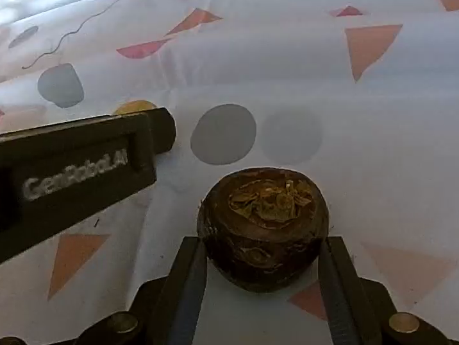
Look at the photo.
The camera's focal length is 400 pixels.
- Determine the physical width of the dark brown round fruit.
- ~42 millimetres
